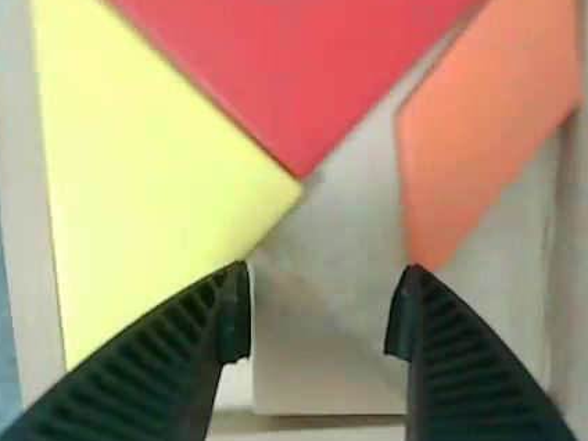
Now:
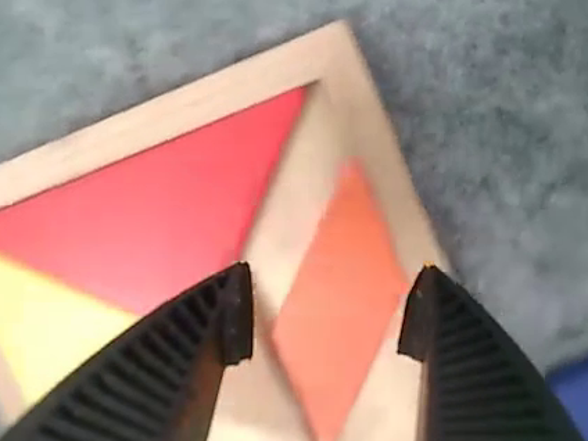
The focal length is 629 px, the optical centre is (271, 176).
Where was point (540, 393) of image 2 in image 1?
on the gripper
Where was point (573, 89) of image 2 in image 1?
out of view
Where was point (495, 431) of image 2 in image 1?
on the gripper
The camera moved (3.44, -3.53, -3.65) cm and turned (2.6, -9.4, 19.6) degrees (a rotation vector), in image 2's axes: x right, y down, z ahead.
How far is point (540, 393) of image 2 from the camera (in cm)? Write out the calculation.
Same point in image 1: it moves with the camera, so can't triangulate
Depth ≈ 9.0 cm
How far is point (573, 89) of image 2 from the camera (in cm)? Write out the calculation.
Same point in image 1: out of view, so can't triangulate
Depth ≈ 15.0 cm
